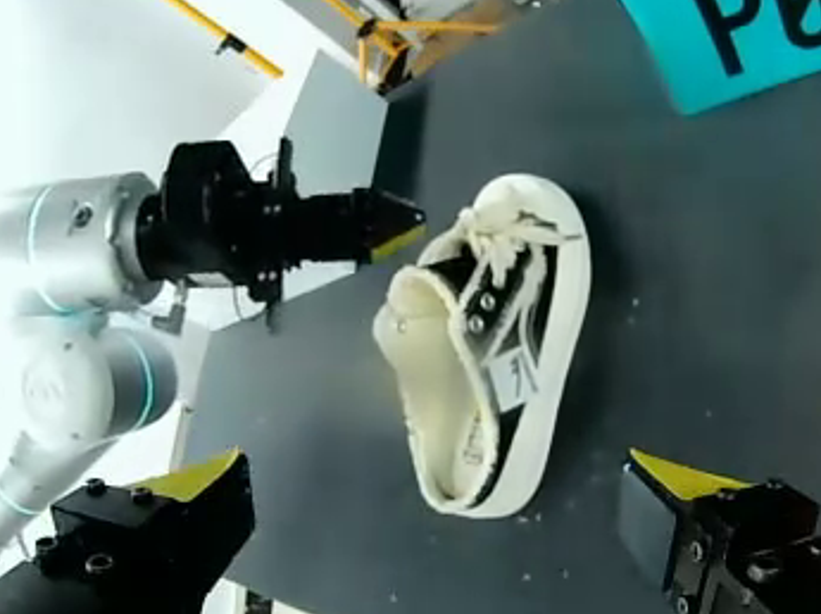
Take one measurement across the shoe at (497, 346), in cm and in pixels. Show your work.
Real size ≈ 13.0 cm
Edge pixels: (376, 315), (567, 365)
Size in pixels = √((567 - 376)² + (365 - 315)²) = 197 px
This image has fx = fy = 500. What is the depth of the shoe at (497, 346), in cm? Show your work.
Depth = focal length × real size / size in pixels = 500 × 13.0 / 197 = 33.0 cm
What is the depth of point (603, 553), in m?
0.265
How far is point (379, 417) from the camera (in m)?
0.447
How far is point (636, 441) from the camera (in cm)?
28.4
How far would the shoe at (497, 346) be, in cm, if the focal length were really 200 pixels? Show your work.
Depth = focal length × real size / size in pixels = 200 × 13.0 / 197 = 13.2 cm
